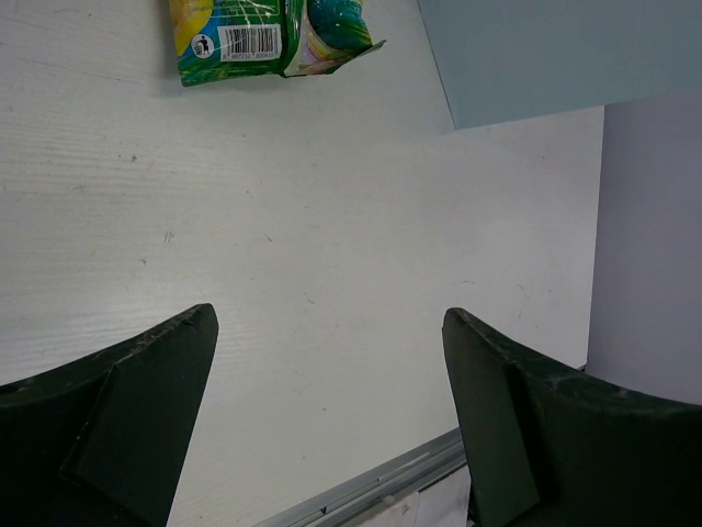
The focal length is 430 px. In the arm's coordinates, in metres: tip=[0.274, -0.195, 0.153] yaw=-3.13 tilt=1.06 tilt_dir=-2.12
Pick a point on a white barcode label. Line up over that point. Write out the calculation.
White barcode label: at (245, 43)
Spot straight below the gripper: (175, 286)
Offset right in the picture ≈ 0.025 m
Offset up in the picture ≈ 0.132 m
Picture right, in the arm's axes = (cos(yaw), sin(yaw)) = (cos(-3.13), sin(-3.13)) = (-1.000, -0.012)
Picture up, in the arm's axes = (-sin(yaw), cos(yaw)) = (0.012, -1.000)
Move = offset right · picture right + offset up · picture up = 0.025 · (-1.000, -0.012) + 0.132 · (0.012, -1.000) = (-0.023, -0.132) m
Target = tip + move = (0.274, -0.195) + (-0.023, -0.132) = (0.251, -0.327) m
Length of the move = √((-0.023)² + (-0.132)²) = 0.134 m
Already lined up (within 0.02 m)? 0.134 ≥ 0.02, so no
